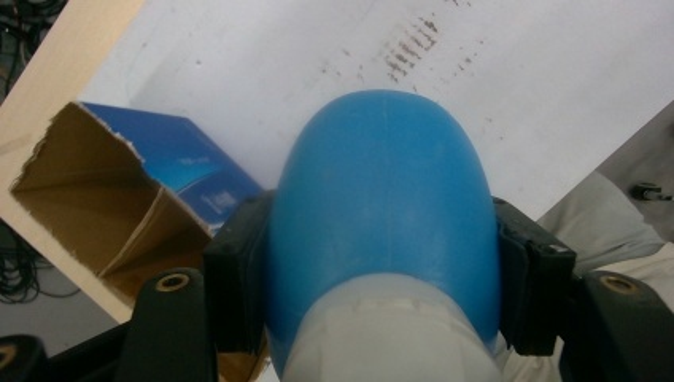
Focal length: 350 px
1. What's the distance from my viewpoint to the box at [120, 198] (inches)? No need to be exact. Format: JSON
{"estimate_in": 14}
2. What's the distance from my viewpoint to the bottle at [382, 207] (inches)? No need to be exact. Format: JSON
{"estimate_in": 3}
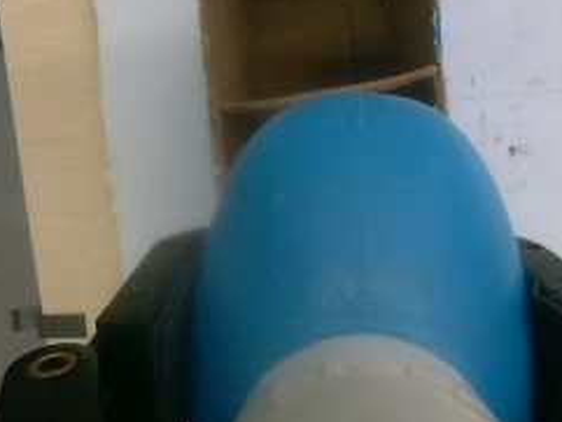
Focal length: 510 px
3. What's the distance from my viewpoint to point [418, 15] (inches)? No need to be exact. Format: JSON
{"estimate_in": 10}
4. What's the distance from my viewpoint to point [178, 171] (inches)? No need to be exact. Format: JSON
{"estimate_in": 15}
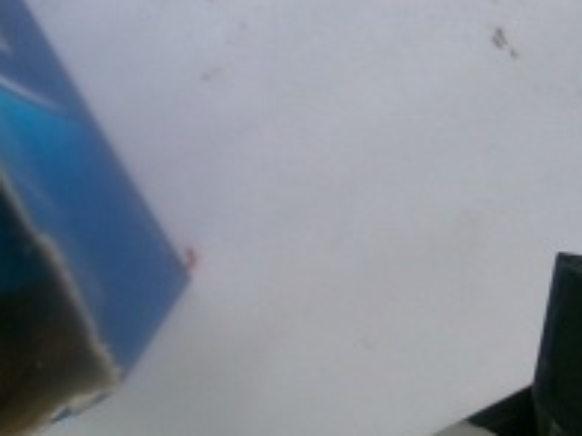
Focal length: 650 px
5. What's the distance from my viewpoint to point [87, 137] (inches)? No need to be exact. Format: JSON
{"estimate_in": 11}
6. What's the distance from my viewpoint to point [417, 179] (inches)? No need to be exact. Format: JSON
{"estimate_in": 13}
